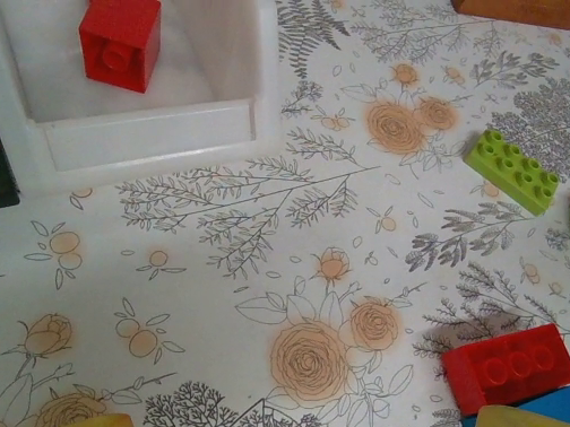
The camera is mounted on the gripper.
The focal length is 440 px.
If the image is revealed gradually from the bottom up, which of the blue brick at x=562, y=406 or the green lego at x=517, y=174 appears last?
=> the green lego
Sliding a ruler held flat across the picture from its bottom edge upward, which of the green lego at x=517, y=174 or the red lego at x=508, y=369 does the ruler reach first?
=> the red lego
